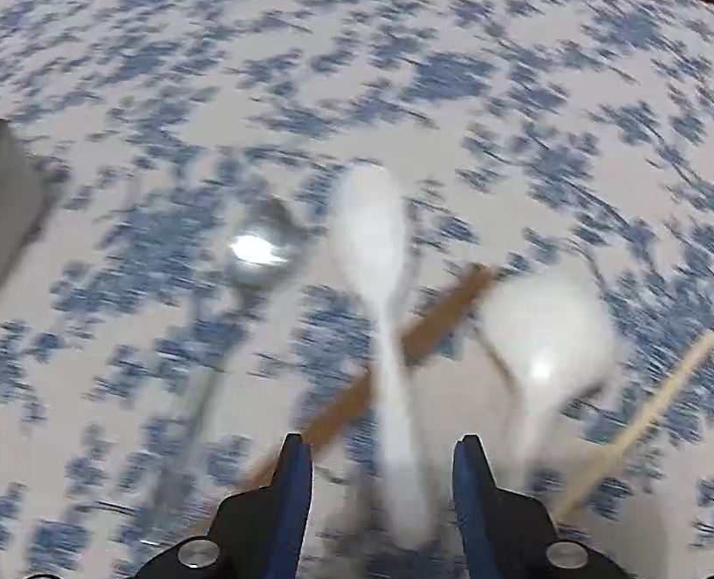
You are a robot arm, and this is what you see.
### Need depth of the spot at pixel [60, 234] from the camera. No need to be exact.
Around 10 inches

### depth from camera for the spot at pixel [2, 348]
No need to be exact.
Around 8 inches

### what depth is the spot at pixel [484, 158] at
No need to be exact.
Around 10 inches

### How far back from the lens is the spot at pixel [37, 71]? No need to be exact.
Around 15 inches

### What's the camera depth reading for the spot at pixel [401, 292]? No need to be exact.
Around 8 inches

### From where this photo was taken, how far away is the spot at pixel [18, 427]? No need to be exact.
Around 7 inches

### How long would a straight line from the spot at pixel [2, 348] to the spot at pixel [401, 292] be? No need to be exact.
Around 7 inches

### please estimate depth for the spot at pixel [711, 394]
No need to be exact.
Around 7 inches

